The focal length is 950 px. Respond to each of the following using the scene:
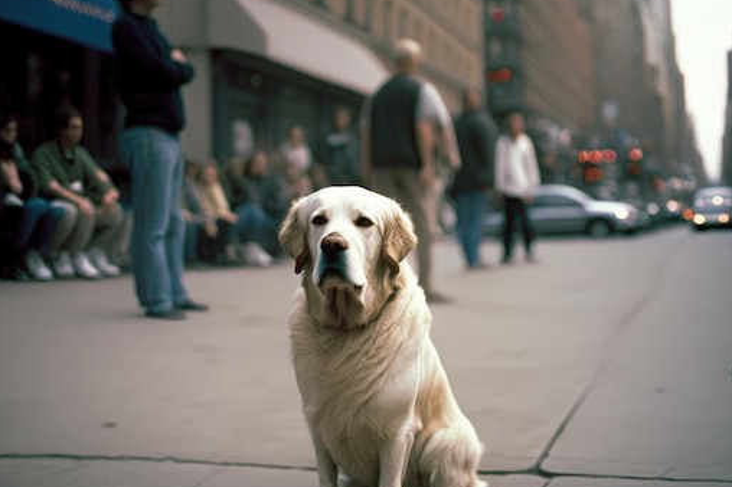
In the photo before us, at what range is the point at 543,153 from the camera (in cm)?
6286

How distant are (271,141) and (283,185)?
6878mm

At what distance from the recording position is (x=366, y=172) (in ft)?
26.8

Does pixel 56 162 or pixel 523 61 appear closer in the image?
pixel 56 162

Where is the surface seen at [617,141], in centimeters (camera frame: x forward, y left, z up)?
(7890, -2070, 836)

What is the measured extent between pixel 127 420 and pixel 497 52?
245 ft

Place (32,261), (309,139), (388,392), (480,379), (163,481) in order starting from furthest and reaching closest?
(309,139) > (32,261) > (480,379) > (163,481) > (388,392)

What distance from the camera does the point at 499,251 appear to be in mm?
18387

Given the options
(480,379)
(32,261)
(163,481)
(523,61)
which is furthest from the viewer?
(523,61)

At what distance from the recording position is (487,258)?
50.8 ft

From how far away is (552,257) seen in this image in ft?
50.3

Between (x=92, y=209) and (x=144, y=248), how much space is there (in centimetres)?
227

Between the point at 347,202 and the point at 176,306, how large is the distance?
489cm

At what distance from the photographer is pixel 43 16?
1062 cm

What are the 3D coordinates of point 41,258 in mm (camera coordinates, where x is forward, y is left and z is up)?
(7827, 2675, -125)

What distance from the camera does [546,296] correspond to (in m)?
9.04

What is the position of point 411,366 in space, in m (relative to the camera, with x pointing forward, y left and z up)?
(2.66, -0.13, -0.34)

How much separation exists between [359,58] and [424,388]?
72.6 feet

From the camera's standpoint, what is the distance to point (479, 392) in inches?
184

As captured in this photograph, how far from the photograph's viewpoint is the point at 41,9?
10.5m

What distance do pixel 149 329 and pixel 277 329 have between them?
91 centimetres

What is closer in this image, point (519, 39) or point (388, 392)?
point (388, 392)

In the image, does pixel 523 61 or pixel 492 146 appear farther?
pixel 523 61
